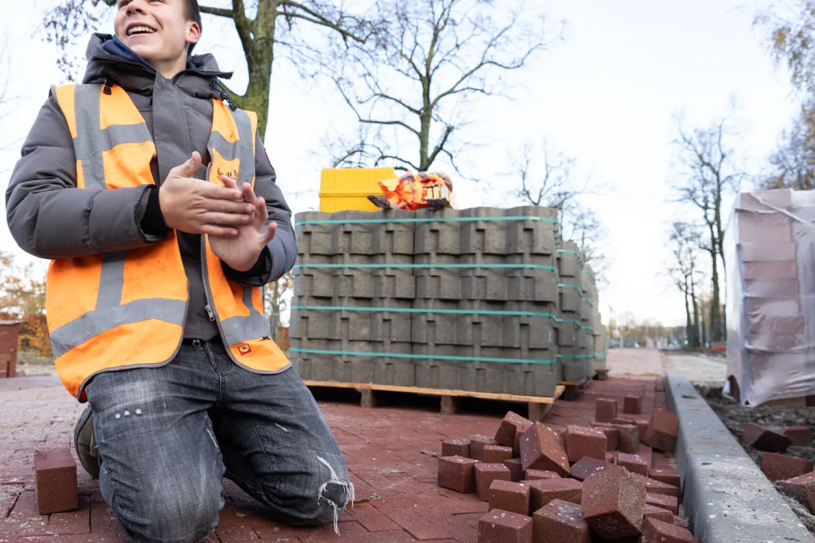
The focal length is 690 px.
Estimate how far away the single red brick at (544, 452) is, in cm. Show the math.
Edge pixels: (540, 422), (540, 469)
Actual span ≈ 20.5 cm
Span in the image = 469 − 422 = 47 px
Distance from the camera = focal length × actual span / span in the image = 690 × 20.5 / 47 = 301.0 cm
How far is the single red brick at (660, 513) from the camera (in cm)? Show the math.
Edge pixels: (643, 509), (674, 517)
Actual span ≈ 10.2 cm
Span in the image = √((674 − 643)² + (517 − 509)²) = 32 px
Distance from the camera = focal length × actual span / span in the image = 690 × 10.2 / 32 = 219.9 cm
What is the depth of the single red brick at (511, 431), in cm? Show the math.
Edge pixels: (520, 415), (504, 445)
Actual span ≈ 17.0 cm
Span in the image = √((520 − 504)² + (445 − 415)²) = 34 px
Distance from the camera = focal length × actual span / span in the image = 690 × 17.0 / 34 = 345.0 cm
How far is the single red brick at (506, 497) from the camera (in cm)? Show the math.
Edge pixels: (488, 497), (529, 497)
Actual span ≈ 14.4 cm
Span in the image = 529 − 488 = 41 px
Distance from the camera = focal length × actual span / span in the image = 690 × 14.4 / 41 = 242.3 cm
